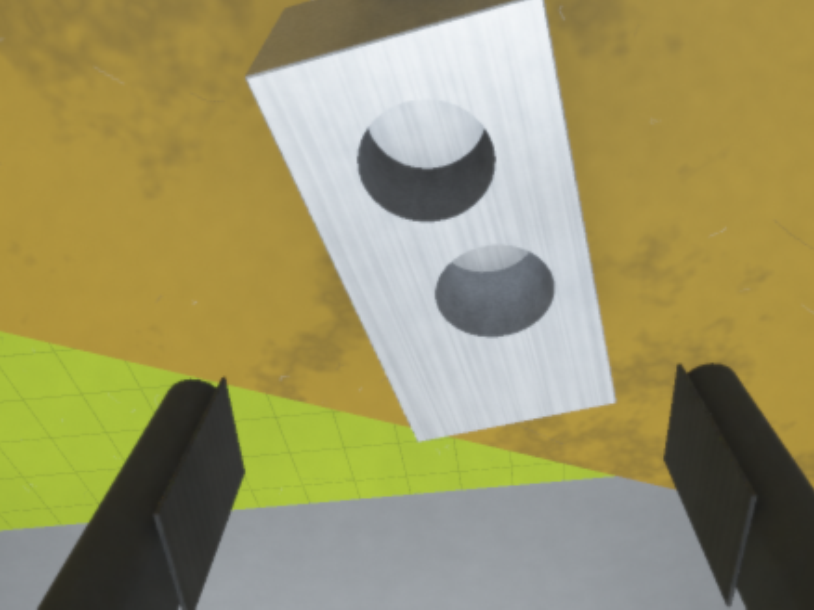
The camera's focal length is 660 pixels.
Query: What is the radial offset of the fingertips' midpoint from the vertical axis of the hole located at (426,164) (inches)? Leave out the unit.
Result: 1.2
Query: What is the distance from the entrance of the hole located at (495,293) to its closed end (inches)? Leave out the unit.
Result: 1.1
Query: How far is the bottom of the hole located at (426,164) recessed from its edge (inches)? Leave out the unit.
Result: 1.0
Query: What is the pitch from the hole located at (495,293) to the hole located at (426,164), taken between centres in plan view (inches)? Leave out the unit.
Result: 1.6
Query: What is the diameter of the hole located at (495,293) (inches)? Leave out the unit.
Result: 1.2
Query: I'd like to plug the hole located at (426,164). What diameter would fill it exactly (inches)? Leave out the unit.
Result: 1.2
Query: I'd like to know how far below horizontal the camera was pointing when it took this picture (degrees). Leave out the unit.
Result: 49
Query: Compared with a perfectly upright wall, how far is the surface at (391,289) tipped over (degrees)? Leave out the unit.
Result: 90
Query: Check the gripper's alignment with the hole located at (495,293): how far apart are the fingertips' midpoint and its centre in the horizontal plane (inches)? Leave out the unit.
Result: 0.6
